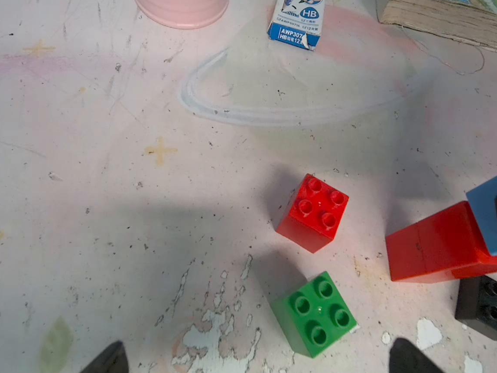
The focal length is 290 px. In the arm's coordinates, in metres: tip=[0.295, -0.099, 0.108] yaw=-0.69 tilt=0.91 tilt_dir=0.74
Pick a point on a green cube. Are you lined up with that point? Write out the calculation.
Green cube: pixel (315, 318)
Where the gripper would land if lowered vertically: (229, 333)
Error right in the picture ≈ 0.044 m
Error up in the picture ≈ 0.008 m
Picture right, in the arm's axes = (cos(yaw), sin(yaw)) = (cos(-0.69), sin(-0.69)) = (0.771, -0.637)
Picture up, in the arm's axes = (-sin(yaw), cos(yaw)) = (0.637, 0.771)
Move = error right · picture right + error up · picture up = 0.044 · (0.771, -0.637) + 0.008 · (0.637, 0.771) = (0.039, -0.022) m
Target = tip + move = (0.295, -0.099) + (0.039, -0.022) = (0.334, -0.121) m
Length of the move = √(0.039² + (-0.022)²) = 0.045 m
Lined up (within 0.02 m)? 0.045 ≥ 0.02, so no
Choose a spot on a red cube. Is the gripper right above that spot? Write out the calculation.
Red cube: pixel (309, 224)
Where the gripper would land if lowered vertically: (229, 333)
Error right in the picture ≈ 0.045 m
Error up in the picture ≈ 0.058 m
Picture right, in the arm's axes = (cos(yaw), sin(yaw)) = (cos(-0.69), sin(-0.69)) = (0.771, -0.637)
Picture up, in the arm's axes = (-sin(yaw), cos(yaw)) = (0.637, 0.771)
Move = error right · picture right + error up · picture up = 0.045 · (0.771, -0.637) + 0.058 · (0.637, 0.771) = (0.072, 0.016) m
Target = tip + move = (0.295, -0.099) + (0.072, 0.016) = (0.367, -0.083) m
Length of the move = √(0.072² + 0.016²) = 0.074 m
Lined up (within 0.02 m)? 0.074 ≥ 0.02, so no
